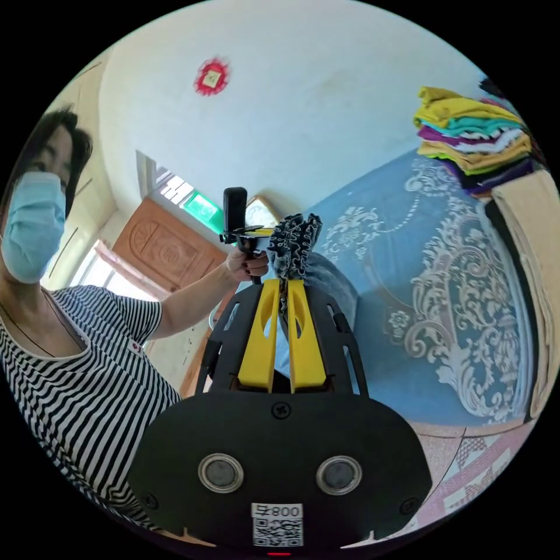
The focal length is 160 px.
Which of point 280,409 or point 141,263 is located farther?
point 141,263

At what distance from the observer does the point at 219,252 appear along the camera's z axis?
8.500 ft

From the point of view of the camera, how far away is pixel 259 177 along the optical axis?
1.091 metres

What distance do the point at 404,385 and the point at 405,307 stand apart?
0.581 feet

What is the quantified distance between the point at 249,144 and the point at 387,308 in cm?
120.4

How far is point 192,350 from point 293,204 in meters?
3.358

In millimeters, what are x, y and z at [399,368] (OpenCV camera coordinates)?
(244, 172, 252)

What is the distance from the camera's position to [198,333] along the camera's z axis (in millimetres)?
3105

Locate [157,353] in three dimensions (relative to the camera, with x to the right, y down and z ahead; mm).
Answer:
(-2502, 1434, 2634)

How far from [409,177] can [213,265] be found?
2.602 meters

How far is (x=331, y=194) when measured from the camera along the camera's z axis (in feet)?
3.305

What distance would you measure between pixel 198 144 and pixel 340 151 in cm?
106.8

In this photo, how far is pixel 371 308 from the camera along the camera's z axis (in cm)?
39.2

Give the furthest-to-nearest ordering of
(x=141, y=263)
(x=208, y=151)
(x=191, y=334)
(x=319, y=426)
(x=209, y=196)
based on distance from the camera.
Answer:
(x=191, y=334), (x=141, y=263), (x=209, y=196), (x=208, y=151), (x=319, y=426)

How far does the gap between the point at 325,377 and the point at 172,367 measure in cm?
395.1

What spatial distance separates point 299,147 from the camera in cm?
78.0

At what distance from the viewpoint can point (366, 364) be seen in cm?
31.8

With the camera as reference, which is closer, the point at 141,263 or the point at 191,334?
the point at 141,263

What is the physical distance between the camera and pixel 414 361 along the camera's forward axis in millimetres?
236

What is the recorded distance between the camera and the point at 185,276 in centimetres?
233.7

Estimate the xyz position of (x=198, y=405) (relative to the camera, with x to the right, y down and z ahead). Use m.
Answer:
(-0.028, 0.042, 0.043)

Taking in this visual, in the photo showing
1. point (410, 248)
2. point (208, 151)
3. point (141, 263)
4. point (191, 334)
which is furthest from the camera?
point (191, 334)

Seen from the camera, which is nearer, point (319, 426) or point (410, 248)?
point (319, 426)
